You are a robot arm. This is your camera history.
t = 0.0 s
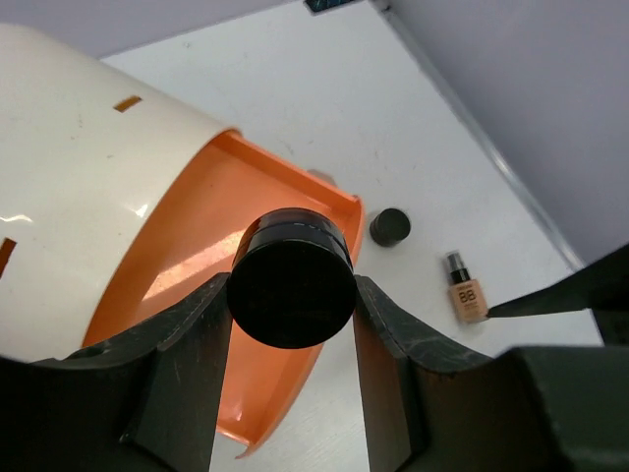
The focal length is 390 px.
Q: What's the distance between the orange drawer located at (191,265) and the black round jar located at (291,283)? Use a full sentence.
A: Measured in 3D, the distance from the orange drawer located at (191,265) to the black round jar located at (291,283) is 17.2 cm.
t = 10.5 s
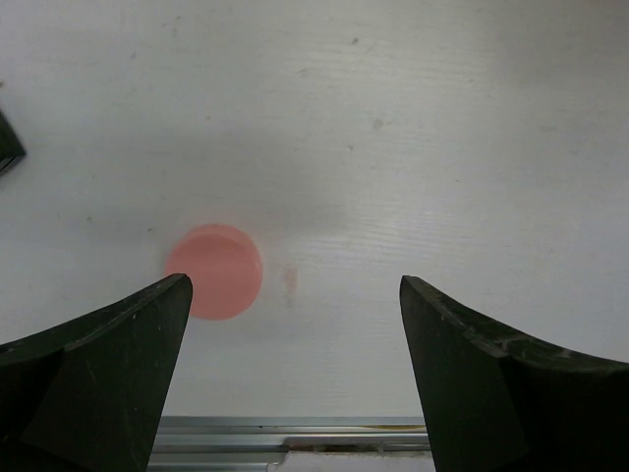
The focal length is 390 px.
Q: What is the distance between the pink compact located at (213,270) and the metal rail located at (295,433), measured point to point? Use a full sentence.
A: The direct distance between the pink compact located at (213,270) and the metal rail located at (295,433) works out to 14.7 cm.
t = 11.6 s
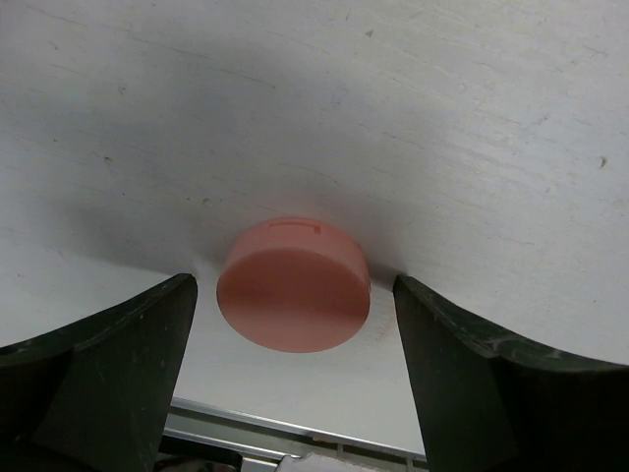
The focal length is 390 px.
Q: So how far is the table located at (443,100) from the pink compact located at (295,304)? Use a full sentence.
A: The pink compact located at (295,304) lies at a distance from the table located at (443,100) of about 8.1 cm.
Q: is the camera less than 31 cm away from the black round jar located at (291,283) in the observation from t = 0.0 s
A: yes
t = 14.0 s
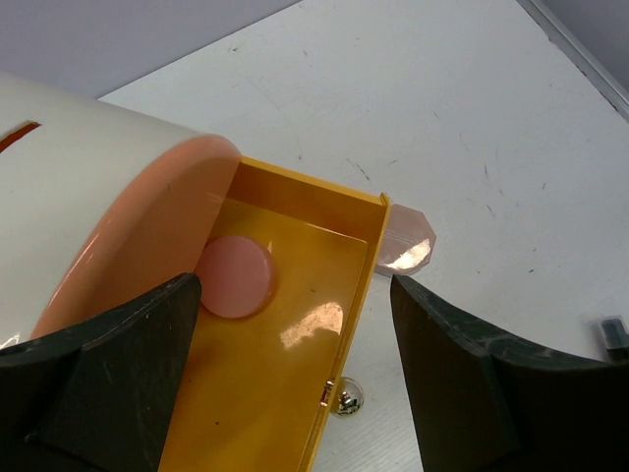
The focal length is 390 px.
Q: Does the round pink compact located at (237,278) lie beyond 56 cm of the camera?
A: no
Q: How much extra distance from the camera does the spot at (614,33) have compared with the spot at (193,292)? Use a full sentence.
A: Seen from the camera, the spot at (614,33) lies further off than the spot at (193,292) by about 29.3 cm.
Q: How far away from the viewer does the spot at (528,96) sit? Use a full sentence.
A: Measured from the camera, the spot at (528,96) is 42.1 cm away.
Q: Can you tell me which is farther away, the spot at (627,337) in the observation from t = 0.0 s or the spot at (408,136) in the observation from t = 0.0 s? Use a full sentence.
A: Between the spot at (627,337) in the observation from t = 0.0 s and the spot at (408,136) in the observation from t = 0.0 s, the greater distance from the camera belongs to the spot at (408,136) in the observation from t = 0.0 s.
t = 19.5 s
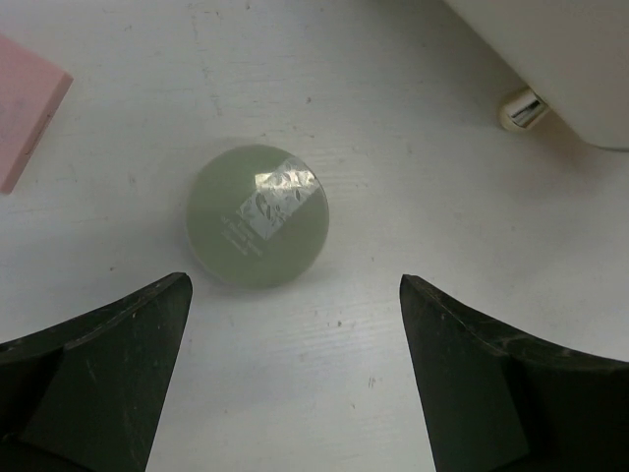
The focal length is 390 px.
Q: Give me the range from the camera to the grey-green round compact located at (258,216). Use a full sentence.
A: The grey-green round compact located at (258,216) sits 20.2 cm from the camera.
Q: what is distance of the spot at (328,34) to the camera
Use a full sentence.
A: From the viewpoint of this photo, the spot at (328,34) is 22.8 cm away.
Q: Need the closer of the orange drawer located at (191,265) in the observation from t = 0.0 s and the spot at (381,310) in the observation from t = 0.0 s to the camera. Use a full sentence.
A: The orange drawer located at (191,265) in the observation from t = 0.0 s and the spot at (381,310) in the observation from t = 0.0 s differ in depth, and the closer of them is the spot at (381,310) in the observation from t = 0.0 s.
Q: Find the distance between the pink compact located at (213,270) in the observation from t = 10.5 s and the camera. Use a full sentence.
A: The camera sees the pink compact located at (213,270) in the observation from t = 10.5 s at a depth of 21.9 cm.
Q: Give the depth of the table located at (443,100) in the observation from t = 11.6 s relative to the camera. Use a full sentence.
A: The table located at (443,100) in the observation from t = 11.6 s sits 10.8 cm from the camera.
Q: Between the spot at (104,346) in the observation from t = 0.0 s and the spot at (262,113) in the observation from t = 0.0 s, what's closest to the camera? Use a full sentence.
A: Comparing the spot at (104,346) in the observation from t = 0.0 s with the spot at (262,113) in the observation from t = 0.0 s, the nearer to the camera is the spot at (104,346) in the observation from t = 0.0 s.
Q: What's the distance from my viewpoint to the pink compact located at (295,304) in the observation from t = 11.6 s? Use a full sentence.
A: The z-distance from the camera to the pink compact located at (295,304) in the observation from t = 11.6 s is 13.8 cm.
